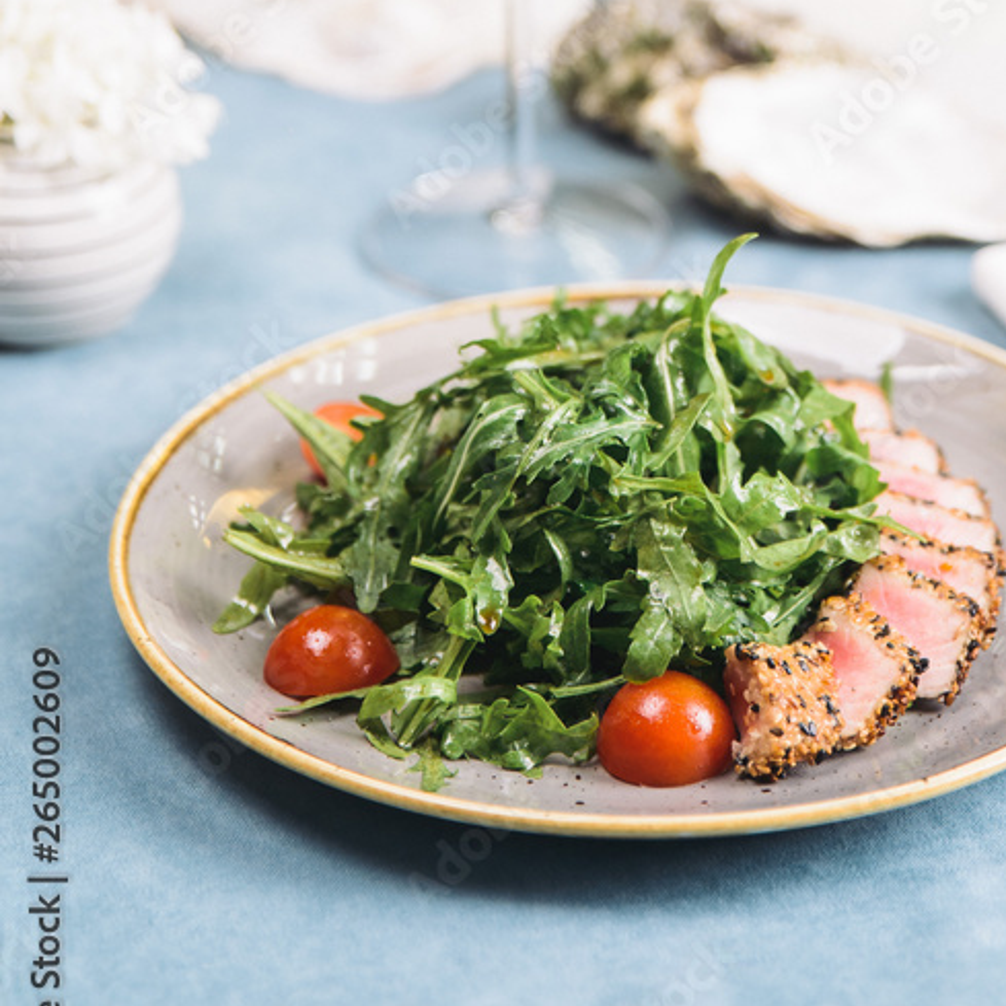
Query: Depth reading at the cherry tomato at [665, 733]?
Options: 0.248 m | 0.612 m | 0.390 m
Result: 0.612 m
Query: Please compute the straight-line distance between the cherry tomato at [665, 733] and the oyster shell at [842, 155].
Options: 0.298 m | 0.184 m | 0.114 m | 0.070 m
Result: 0.298 m
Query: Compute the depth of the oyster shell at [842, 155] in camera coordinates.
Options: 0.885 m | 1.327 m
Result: 0.885 m
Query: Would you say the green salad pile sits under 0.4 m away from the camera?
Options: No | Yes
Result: No
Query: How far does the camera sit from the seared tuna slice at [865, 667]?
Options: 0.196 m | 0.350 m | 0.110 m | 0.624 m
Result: 0.624 m
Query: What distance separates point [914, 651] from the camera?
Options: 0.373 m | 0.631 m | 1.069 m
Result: 0.631 m
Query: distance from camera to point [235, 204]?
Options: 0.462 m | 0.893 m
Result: 0.893 m
